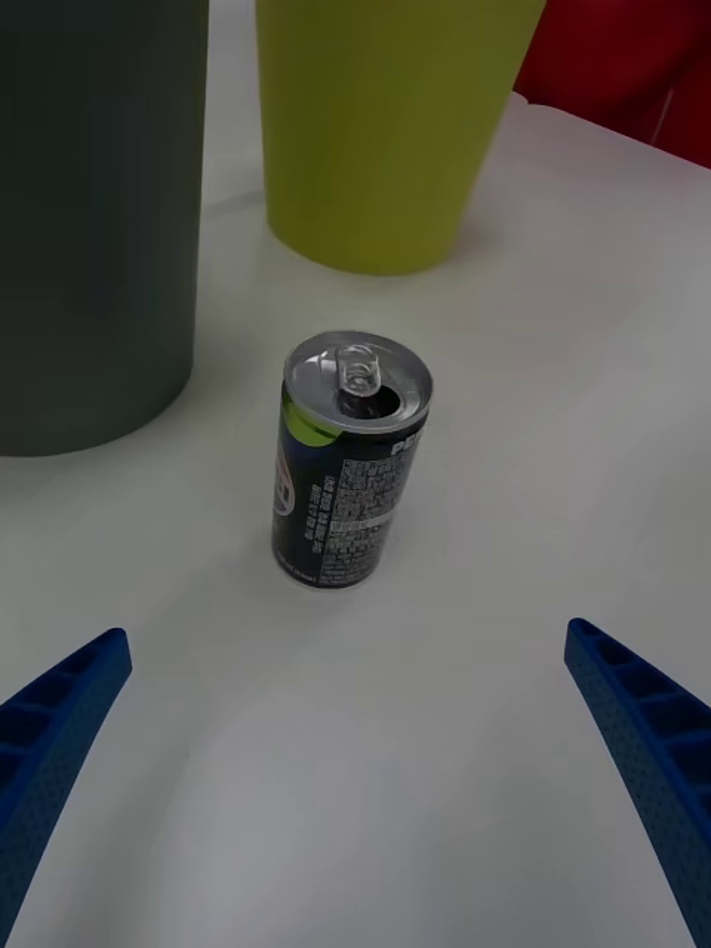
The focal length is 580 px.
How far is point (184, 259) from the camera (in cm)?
27.6
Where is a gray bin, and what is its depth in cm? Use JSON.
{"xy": [89, 224], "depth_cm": 21.4}
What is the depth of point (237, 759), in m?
0.212
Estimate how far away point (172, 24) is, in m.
0.194
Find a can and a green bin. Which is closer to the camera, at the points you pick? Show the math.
Can: pixel (348, 461), depth ~ 19.5 cm
Green bin: pixel (388, 119), depth ~ 34.9 cm
Depths: 19.5 < 34.9
Answer: can
